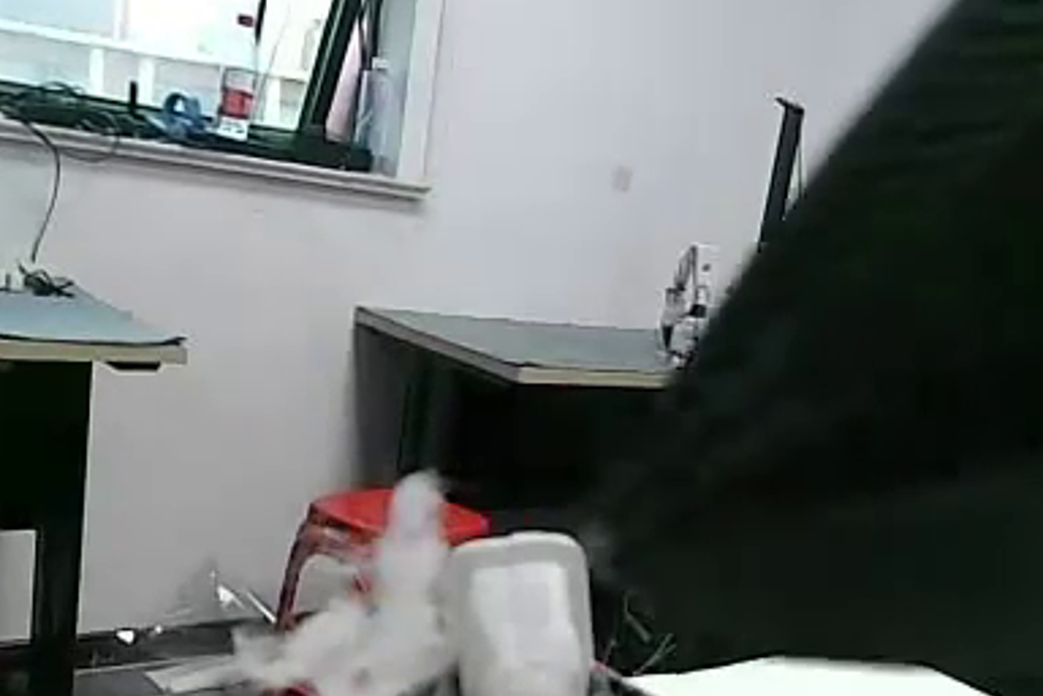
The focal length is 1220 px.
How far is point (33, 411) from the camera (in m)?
1.80
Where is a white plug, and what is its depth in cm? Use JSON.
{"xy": [517, 594], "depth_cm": 12.0}
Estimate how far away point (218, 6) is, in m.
2.35
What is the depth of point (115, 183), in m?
2.24
